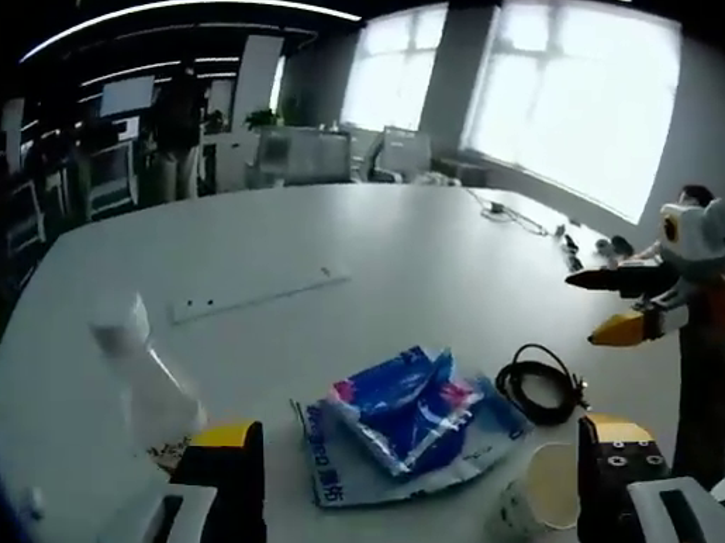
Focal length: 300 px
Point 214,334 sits 13 inches from the camera.
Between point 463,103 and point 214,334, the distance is 113 inches.
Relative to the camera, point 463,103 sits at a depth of 94 inches.
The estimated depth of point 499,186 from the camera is 91 inches.
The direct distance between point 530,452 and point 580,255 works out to 35 inches.
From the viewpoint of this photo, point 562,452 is 6 inches away.
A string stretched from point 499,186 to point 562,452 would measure 100 inches.
